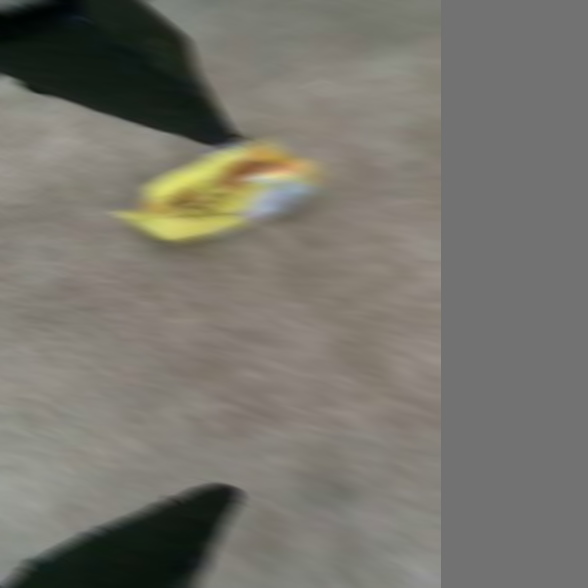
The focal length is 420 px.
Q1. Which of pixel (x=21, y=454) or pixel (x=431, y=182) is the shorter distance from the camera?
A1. pixel (x=21, y=454)

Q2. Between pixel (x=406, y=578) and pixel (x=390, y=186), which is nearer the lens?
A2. pixel (x=406, y=578)

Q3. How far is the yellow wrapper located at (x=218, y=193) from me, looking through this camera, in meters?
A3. 0.264

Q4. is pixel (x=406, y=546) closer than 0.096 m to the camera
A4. No.

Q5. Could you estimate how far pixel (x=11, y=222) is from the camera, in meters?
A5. 0.263

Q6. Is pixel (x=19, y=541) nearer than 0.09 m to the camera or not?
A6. No.

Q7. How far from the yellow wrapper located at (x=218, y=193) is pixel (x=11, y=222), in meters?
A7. 0.100

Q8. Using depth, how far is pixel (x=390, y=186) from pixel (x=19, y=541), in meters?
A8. 0.278

